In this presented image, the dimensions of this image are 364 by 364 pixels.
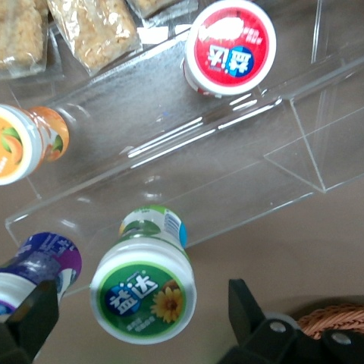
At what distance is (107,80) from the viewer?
33.3 centimetres

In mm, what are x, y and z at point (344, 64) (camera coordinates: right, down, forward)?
(184, -134, 341)

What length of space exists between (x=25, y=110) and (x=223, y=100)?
21.5 cm

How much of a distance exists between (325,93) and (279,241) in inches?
7.47

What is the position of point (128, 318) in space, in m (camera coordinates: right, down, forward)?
(-0.028, 0.071, 0.149)

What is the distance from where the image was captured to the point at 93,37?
288mm

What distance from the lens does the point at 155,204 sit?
0.788ft

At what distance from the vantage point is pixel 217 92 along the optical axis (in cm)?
18.7

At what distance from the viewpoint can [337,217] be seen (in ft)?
1.268

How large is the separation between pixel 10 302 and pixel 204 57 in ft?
0.580

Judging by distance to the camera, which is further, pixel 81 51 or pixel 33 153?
pixel 81 51

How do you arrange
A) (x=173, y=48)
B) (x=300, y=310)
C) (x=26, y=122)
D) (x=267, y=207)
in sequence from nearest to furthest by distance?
(x=26, y=122)
(x=267, y=207)
(x=173, y=48)
(x=300, y=310)

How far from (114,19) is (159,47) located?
0.062m

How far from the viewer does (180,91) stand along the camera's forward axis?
339 mm

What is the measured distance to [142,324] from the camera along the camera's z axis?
15.0cm

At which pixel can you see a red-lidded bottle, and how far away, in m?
(231, 46), 0.179 m

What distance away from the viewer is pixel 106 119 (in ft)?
1.133

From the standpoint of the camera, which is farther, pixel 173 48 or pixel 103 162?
pixel 103 162
